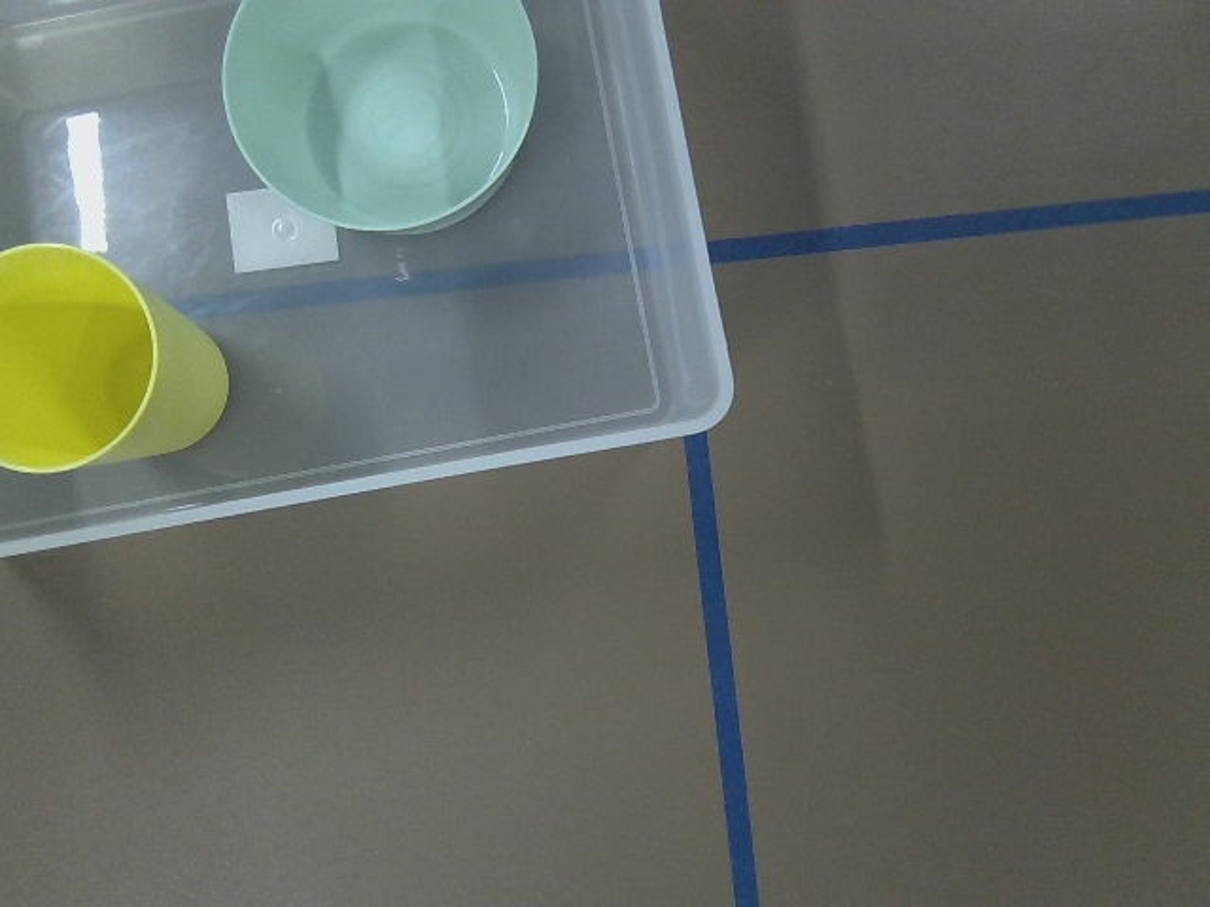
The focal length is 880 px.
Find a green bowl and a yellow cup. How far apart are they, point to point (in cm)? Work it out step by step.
Green bowl: pixel (384, 112), depth ≈ 37.7 cm
Yellow cup: pixel (110, 378), depth ≈ 36.7 cm
Gap in the image plane ≈ 16.1 cm
Depth gap = 37.7 − 36.7 = 1.0 cm
Total distance = √(gap in the image plane² + depth gap²) = √(16.1² + 1.0²) = 16.1 cm
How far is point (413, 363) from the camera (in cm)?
37.4
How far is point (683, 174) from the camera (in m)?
0.279
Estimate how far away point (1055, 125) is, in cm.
37.6
